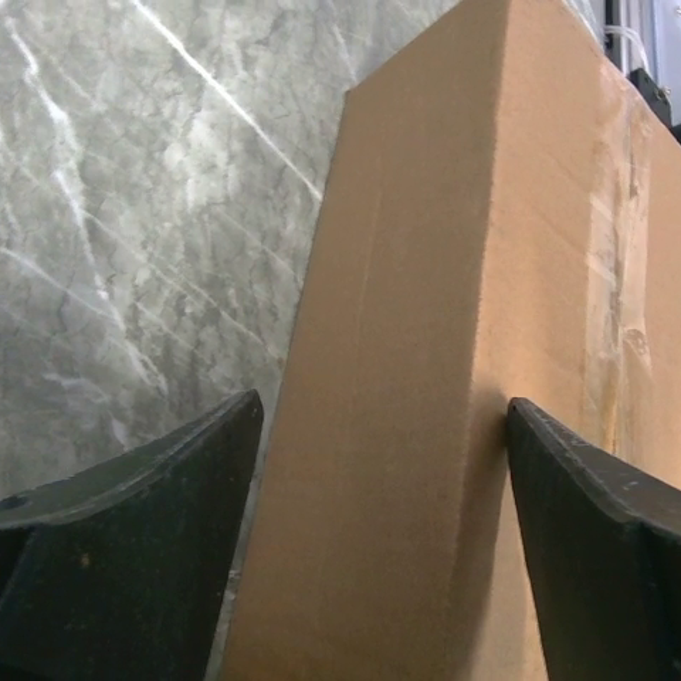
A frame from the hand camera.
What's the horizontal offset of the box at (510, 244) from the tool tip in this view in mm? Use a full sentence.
The off-center distance of the box at (510, 244) from the gripper centerline is 37 mm right.
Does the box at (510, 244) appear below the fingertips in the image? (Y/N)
N.
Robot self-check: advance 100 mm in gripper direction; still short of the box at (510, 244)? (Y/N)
N
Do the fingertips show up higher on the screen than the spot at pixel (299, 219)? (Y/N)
N.
